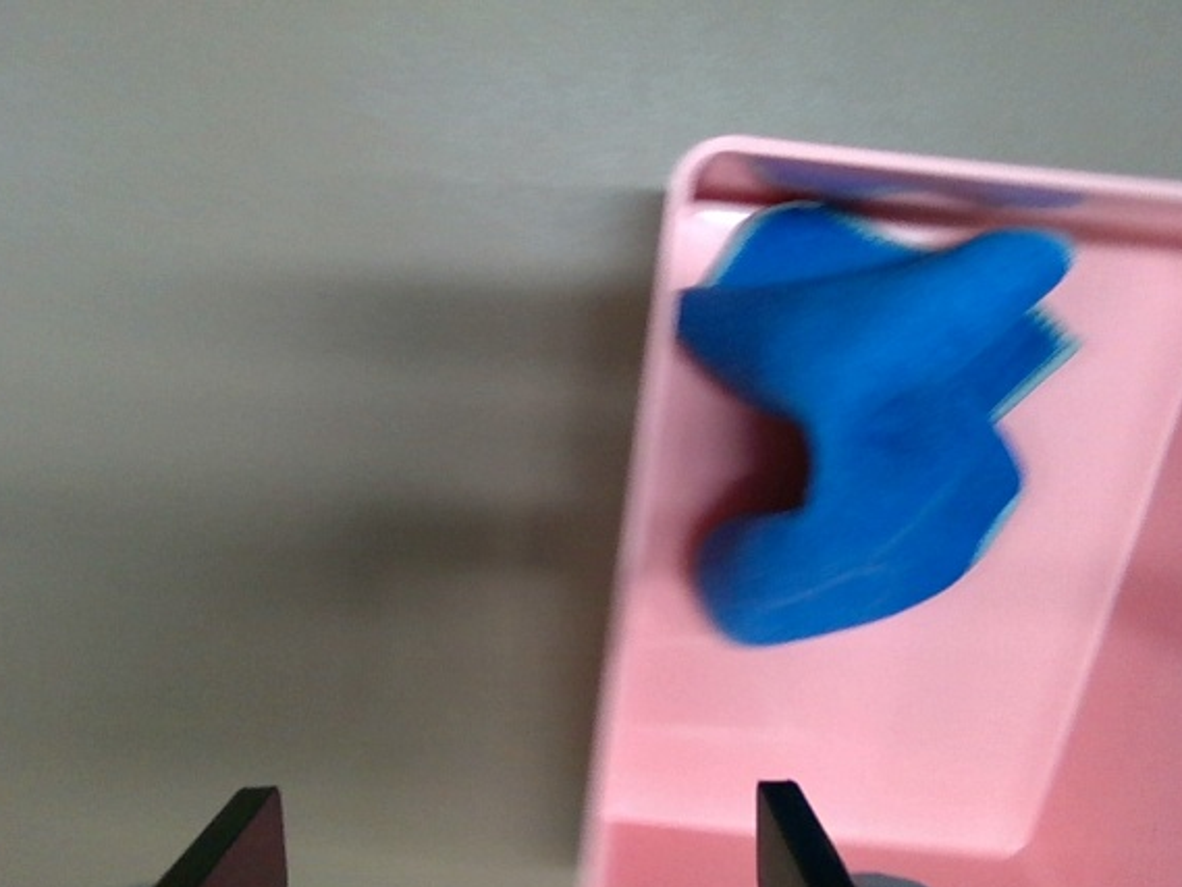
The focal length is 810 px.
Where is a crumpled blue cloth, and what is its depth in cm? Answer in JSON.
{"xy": [863, 460], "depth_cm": 28.2}
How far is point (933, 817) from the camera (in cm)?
40.7
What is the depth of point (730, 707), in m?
0.389
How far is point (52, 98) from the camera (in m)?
0.310
